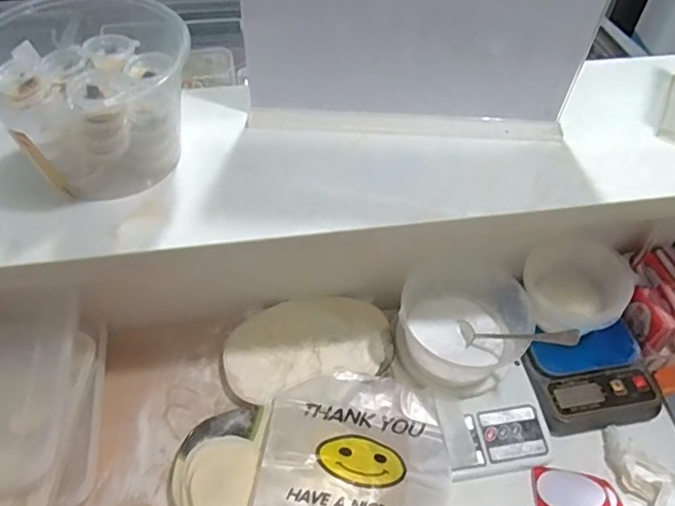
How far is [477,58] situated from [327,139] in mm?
153

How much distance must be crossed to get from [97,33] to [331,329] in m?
0.41

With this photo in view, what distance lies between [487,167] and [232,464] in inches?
15.08

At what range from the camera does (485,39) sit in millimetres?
486

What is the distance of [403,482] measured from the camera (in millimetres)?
576

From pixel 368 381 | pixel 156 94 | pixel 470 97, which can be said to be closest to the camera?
pixel 156 94

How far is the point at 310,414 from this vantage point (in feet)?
1.96

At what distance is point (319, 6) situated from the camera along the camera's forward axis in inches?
18.95

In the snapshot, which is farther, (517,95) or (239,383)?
(239,383)

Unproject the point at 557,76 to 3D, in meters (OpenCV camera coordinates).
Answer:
(0.197, -0.159, 0.501)

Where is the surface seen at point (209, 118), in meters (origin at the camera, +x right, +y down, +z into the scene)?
(-0.122, -0.127, 0.530)

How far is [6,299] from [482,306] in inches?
21.03

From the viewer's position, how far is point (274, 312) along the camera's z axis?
68.6 cm

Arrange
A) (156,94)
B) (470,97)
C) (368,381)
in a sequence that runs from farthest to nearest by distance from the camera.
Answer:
(368,381)
(470,97)
(156,94)

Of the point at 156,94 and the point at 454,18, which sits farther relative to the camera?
the point at 454,18

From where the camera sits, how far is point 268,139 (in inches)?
20.78

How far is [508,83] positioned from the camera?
0.51 metres

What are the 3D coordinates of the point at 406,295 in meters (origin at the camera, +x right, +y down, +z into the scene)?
(0.079, 0.048, 0.635)

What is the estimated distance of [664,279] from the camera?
0.70 m

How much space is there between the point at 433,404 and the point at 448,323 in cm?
10.1

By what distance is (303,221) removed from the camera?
475mm

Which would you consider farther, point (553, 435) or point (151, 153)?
point (553, 435)

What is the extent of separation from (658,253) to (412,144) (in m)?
0.41
